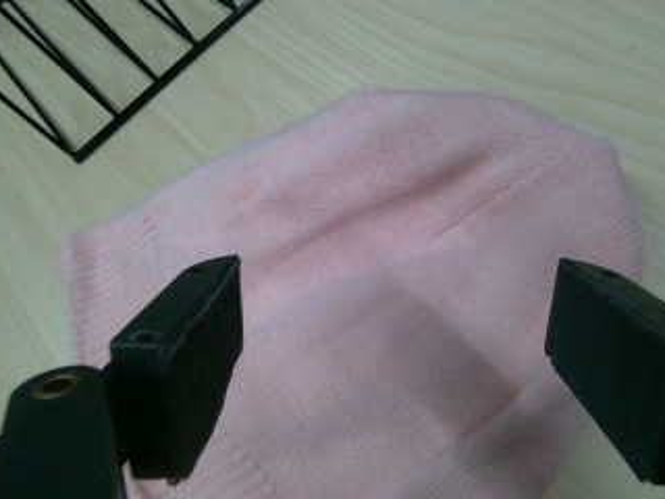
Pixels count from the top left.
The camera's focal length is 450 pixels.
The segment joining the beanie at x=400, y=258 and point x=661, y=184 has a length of 10.5 cm.
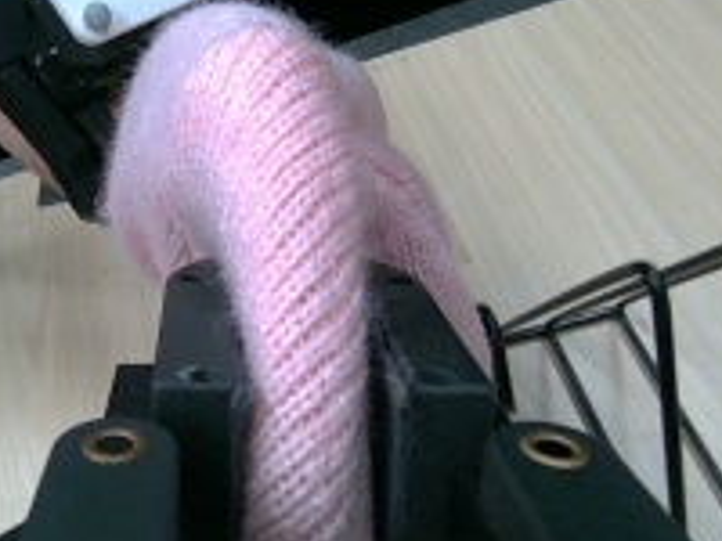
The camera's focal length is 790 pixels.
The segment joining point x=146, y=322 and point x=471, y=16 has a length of 102.1 cm.
